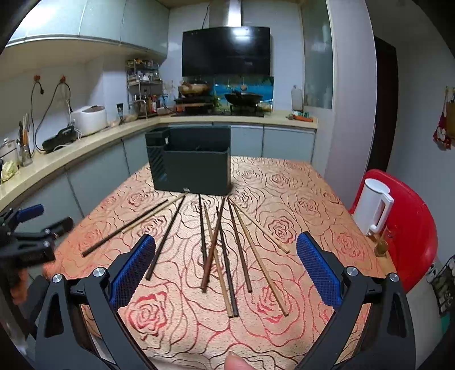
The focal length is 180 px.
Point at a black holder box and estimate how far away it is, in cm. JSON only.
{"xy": [190, 159], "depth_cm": 40.5}
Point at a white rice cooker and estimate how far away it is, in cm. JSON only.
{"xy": [90, 120], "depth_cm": 85.9}
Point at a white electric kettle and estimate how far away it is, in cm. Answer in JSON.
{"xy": [375, 203], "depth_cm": 51.8}
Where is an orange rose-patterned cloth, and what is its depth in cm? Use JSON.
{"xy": [182, 325], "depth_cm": 16.2}
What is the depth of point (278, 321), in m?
0.166
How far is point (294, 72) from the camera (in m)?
1.353
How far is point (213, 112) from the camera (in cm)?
133.4
